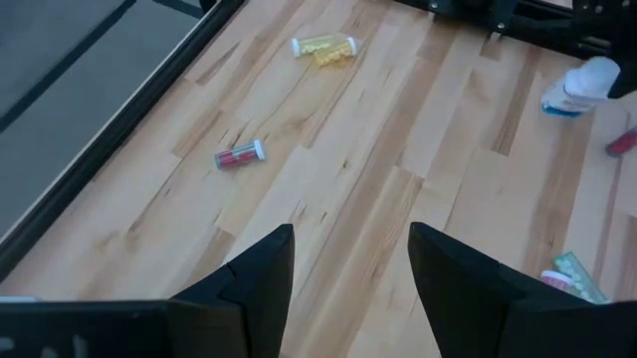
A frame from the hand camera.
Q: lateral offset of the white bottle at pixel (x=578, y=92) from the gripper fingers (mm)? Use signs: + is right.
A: +287
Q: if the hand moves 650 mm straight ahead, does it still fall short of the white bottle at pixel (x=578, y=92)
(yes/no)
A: No.
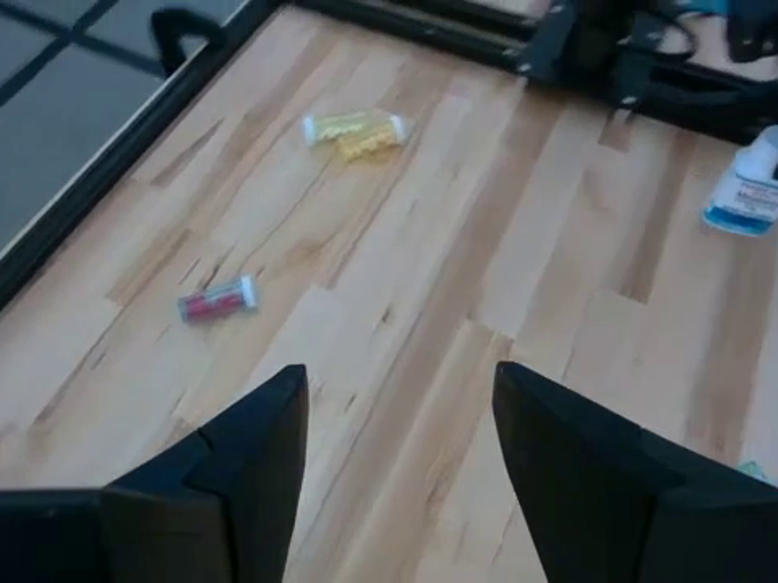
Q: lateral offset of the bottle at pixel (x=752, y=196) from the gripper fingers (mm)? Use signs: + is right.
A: +294
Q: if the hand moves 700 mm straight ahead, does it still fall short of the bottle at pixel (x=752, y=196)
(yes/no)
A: No.
